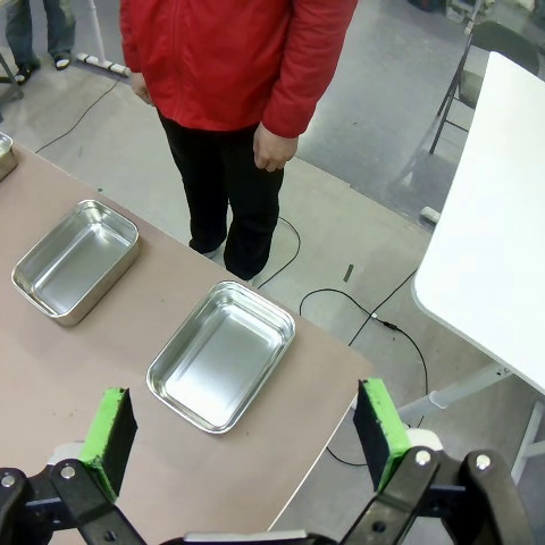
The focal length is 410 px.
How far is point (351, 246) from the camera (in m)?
1.688
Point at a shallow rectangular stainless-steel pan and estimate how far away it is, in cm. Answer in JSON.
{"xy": [220, 357], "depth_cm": 55.8}
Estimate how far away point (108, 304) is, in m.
0.593
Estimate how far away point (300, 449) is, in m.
0.498
